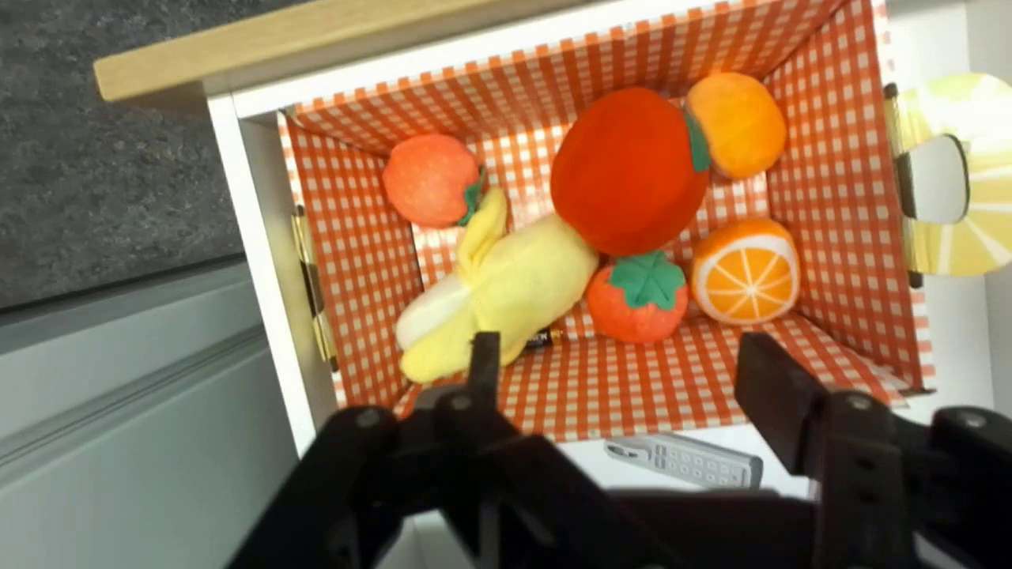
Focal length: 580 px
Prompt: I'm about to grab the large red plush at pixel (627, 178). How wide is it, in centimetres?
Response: Somewhere near 7.4 centimetres.

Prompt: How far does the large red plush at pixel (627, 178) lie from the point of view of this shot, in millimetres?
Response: Somewhere near 270 millimetres.

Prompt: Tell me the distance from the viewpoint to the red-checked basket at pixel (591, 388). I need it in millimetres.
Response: Depth: 305 millimetres.

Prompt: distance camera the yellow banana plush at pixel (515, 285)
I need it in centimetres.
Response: Close to 30.7 centimetres.

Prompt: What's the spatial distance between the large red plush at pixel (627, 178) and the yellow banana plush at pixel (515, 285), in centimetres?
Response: ~8.1 centimetres

